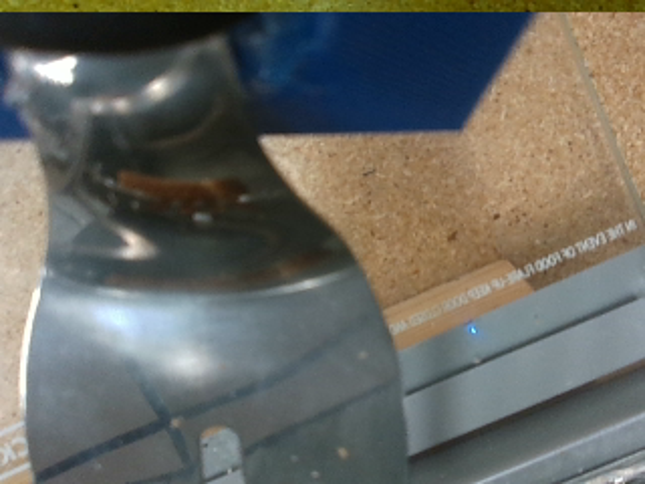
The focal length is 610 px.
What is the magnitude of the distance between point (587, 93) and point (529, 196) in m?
0.035

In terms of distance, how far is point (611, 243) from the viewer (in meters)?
0.135

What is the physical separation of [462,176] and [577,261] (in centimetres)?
6.3

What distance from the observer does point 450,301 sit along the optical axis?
0.139m

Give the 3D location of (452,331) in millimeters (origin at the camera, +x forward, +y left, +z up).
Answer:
(138, -27, -21)

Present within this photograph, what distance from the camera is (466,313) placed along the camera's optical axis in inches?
5.44

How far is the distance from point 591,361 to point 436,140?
0.083 m

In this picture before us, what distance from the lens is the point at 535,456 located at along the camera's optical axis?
0.130 m

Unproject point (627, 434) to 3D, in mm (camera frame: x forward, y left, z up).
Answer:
(127, -60, -40)

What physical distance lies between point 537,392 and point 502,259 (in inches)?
2.87

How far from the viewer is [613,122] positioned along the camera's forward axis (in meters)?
0.191

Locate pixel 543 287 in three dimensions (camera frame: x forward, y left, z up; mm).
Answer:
(138, -47, -11)

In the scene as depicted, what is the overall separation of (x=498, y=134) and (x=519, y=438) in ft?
0.311

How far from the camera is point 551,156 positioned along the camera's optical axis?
0.192 metres

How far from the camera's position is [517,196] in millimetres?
196

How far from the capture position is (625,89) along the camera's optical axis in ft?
0.615

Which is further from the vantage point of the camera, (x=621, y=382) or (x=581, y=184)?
(x=581, y=184)

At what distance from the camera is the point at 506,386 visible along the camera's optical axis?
13.7 cm

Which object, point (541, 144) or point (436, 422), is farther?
point (541, 144)

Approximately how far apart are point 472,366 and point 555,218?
0.263 feet

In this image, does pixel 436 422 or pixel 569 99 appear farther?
pixel 569 99
